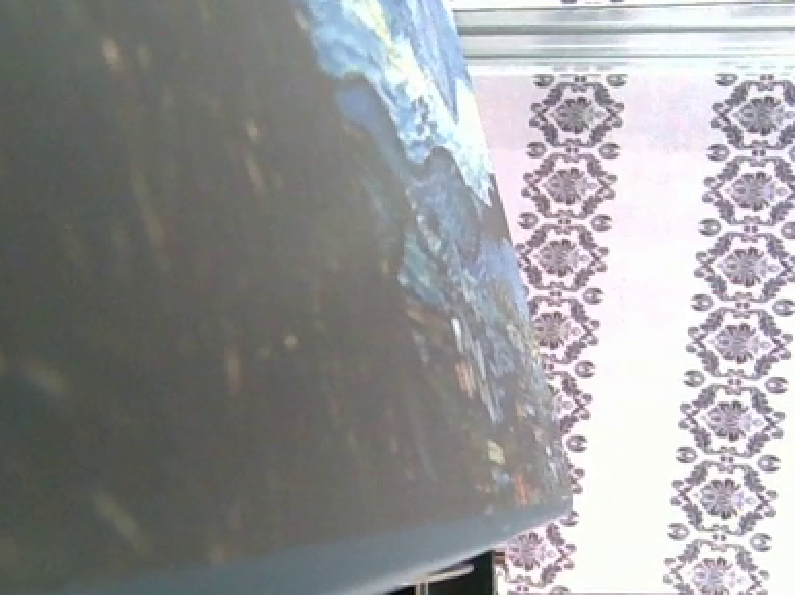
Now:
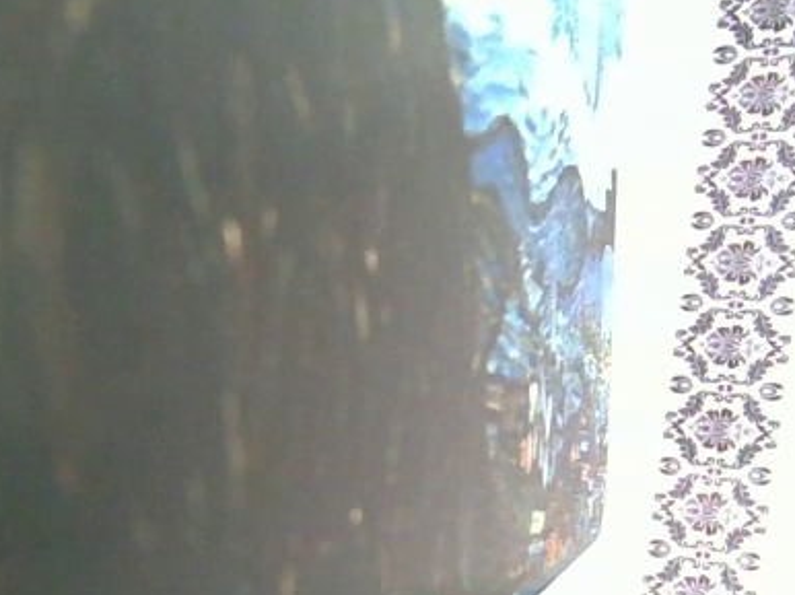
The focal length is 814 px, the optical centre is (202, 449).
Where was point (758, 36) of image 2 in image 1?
[562, 136]
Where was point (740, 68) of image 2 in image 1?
[548, 162]
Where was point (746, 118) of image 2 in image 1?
[553, 205]
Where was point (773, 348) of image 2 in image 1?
[577, 406]
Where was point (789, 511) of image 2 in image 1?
[592, 549]
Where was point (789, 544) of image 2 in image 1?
[592, 578]
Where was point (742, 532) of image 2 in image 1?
[554, 568]
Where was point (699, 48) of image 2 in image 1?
[515, 142]
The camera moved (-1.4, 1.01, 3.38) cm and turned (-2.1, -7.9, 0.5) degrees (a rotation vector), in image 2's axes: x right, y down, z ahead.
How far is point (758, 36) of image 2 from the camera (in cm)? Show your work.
In image 1: (562, 136)
Lens distortion: too large to triangulate
Depth by eye ≈ 56.7 cm
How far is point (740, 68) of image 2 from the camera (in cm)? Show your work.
In image 1: (548, 162)
Lens distortion: too large to triangulate
Depth by eye ≈ 57.0 cm
